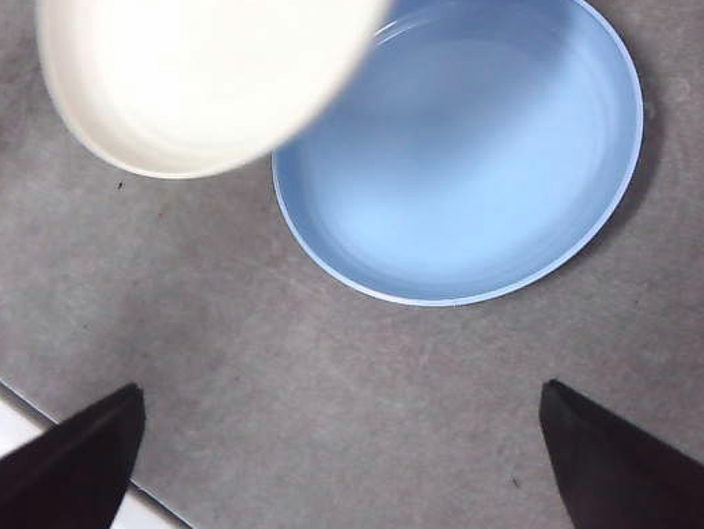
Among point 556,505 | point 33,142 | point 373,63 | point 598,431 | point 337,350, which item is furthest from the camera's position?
point 33,142

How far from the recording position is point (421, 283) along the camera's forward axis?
1.081 ft

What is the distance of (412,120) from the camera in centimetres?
36.2

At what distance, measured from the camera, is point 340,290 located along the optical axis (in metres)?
0.354

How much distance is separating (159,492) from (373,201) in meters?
0.207

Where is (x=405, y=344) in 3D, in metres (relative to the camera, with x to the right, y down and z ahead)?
(0.029, 0.044, 0.334)

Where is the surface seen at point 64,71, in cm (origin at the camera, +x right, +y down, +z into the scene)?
(-14.6, -9.8, 31.0)

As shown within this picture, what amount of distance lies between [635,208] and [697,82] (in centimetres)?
7.6

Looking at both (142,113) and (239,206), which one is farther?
(239,206)

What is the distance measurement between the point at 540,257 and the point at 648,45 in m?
0.136

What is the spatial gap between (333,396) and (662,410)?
0.530 feet

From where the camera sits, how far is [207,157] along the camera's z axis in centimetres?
27.9

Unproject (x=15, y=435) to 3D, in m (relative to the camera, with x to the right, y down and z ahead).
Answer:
(-0.214, 0.109, 0.391)

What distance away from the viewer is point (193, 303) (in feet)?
1.249

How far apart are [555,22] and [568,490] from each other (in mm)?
298

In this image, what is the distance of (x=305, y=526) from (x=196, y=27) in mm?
259

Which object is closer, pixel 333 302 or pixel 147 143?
pixel 147 143

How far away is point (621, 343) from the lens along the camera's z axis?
0.987ft

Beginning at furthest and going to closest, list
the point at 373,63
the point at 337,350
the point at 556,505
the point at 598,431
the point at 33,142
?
the point at 33,142, the point at 373,63, the point at 337,350, the point at 556,505, the point at 598,431

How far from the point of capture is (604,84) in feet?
1.064

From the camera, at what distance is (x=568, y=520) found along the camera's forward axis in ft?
0.945

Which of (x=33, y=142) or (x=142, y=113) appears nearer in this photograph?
(x=142, y=113)

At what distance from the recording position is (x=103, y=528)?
0.107 m
